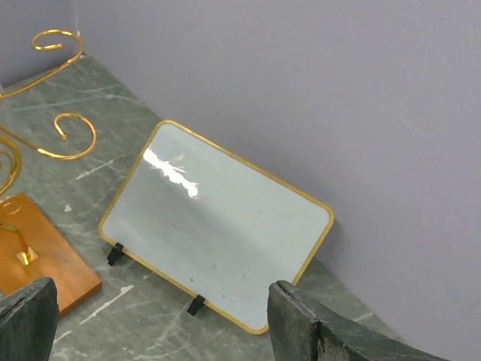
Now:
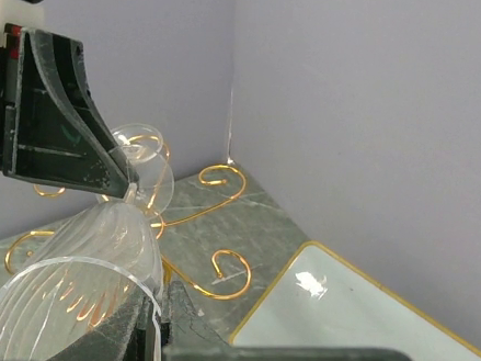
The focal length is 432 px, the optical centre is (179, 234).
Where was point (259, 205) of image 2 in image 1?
[116, 98]
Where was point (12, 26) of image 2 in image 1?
moved
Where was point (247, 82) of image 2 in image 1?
out of view
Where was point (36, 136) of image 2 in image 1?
moved
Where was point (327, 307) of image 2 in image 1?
[185, 182]
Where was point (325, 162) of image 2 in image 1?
[173, 42]
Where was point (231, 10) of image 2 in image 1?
out of view
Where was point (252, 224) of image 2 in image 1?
[111, 117]
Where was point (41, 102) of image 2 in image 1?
moved
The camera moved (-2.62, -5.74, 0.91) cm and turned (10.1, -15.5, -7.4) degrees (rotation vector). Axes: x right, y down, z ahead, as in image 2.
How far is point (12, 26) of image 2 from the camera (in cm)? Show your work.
Same point in image 1: it moved, so can't triangulate
Estimated depth ≈ 27.6 cm
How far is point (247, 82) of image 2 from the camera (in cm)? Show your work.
Same point in image 1: out of view, so can't triangulate
Estimated depth ≈ 85.3 cm
